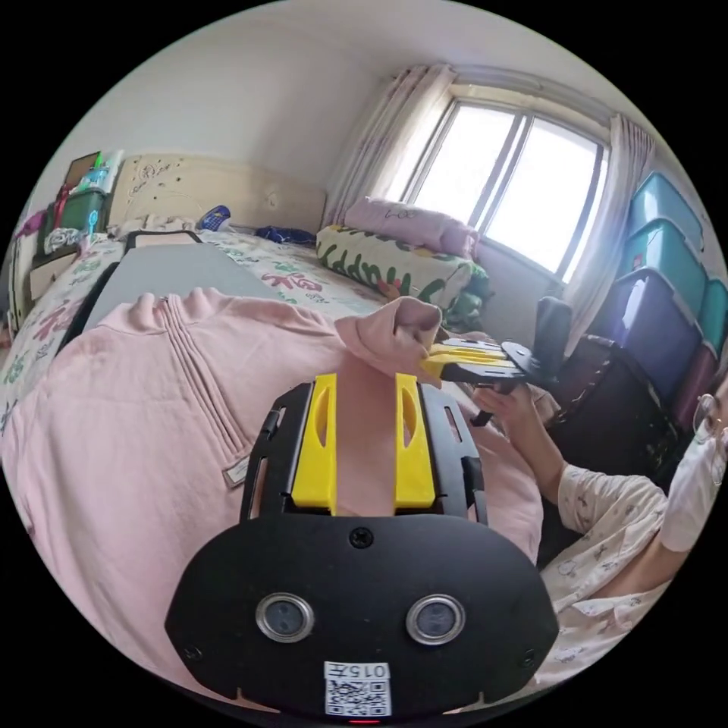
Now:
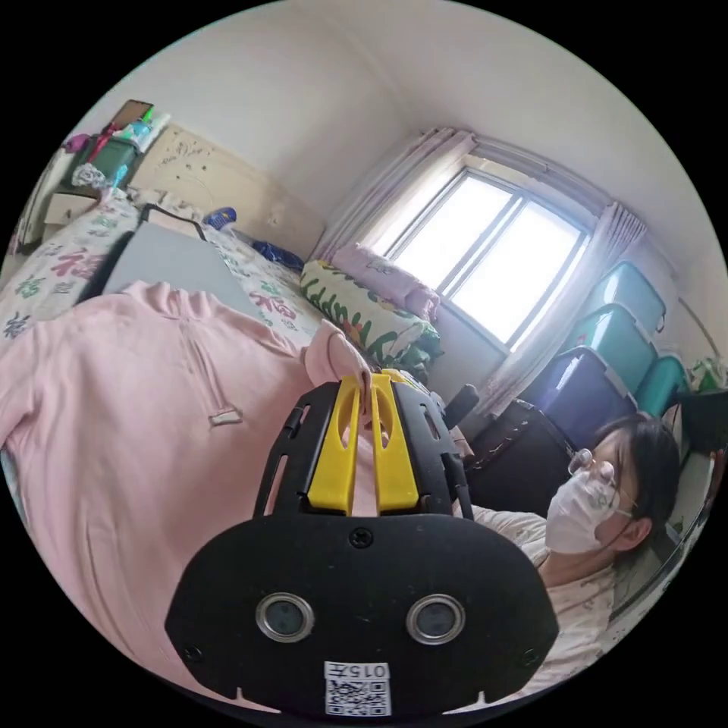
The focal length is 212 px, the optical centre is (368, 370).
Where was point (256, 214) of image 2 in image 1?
[250, 203]
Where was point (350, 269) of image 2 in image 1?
[368, 225]
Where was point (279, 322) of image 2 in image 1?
[304, 298]
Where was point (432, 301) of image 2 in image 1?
[472, 236]
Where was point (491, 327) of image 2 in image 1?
[536, 257]
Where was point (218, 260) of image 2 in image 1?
[219, 256]
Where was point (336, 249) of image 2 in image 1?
[345, 210]
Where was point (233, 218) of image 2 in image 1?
[227, 214]
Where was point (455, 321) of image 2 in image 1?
[498, 257]
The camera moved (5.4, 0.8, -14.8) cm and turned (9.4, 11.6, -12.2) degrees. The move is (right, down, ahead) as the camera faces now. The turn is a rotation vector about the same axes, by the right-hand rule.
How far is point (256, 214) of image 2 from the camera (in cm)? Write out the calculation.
Same point in image 1: (250, 203)
Lens distortion: too large to triangulate
Depth by eye ≈ 164.1 cm
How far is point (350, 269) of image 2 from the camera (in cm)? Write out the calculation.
Same point in image 1: (368, 225)
Lens distortion: too large to triangulate
Depth by eye ≈ 143.2 cm
